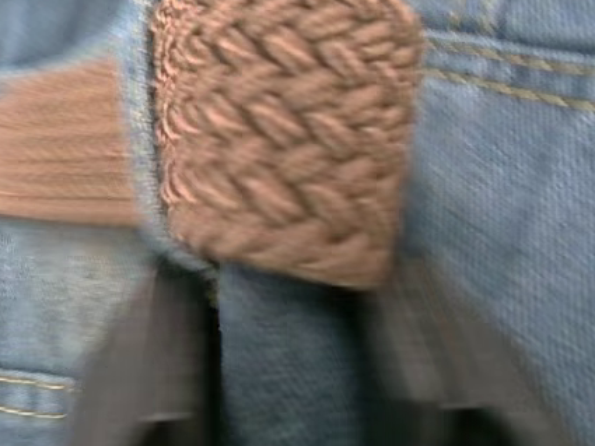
depth from camera for the surface at (354, 65)
A. 41 mm
B. 67 mm
C. 111 mm
D. 25 mm
Answer: B.
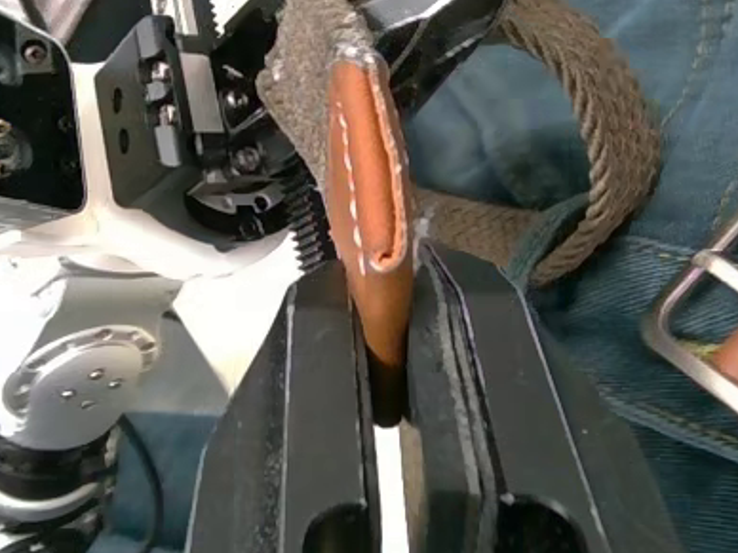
depth from camera for the surface at (514, 445)
A. 6 mm
B. 29 mm
C. 14 mm
D. 64 mm
Answer: D.
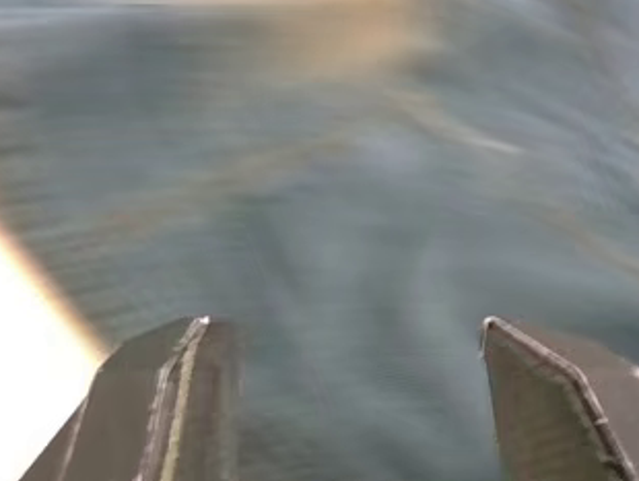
depth from camera for the surface at (252, 164)
A. 666 mm
B. 243 mm
C. 402 mm
Answer: B.
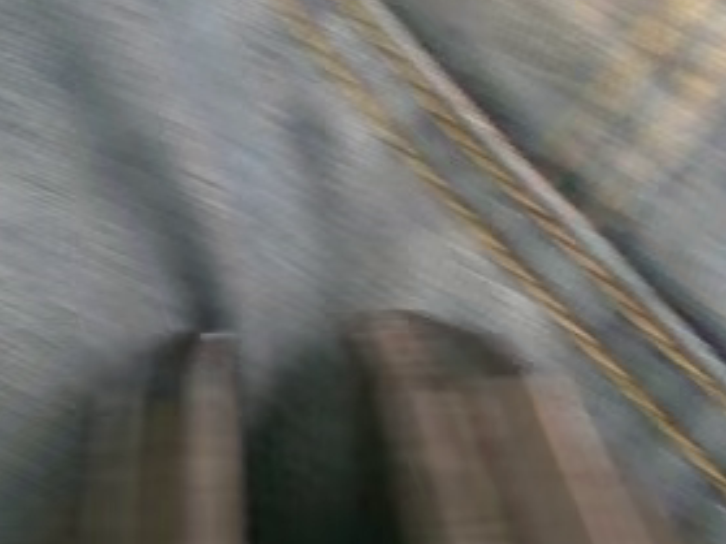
depth from camera for the surface at (6, 110)
A. 91 mm
B. 48 mm
Answer: A.
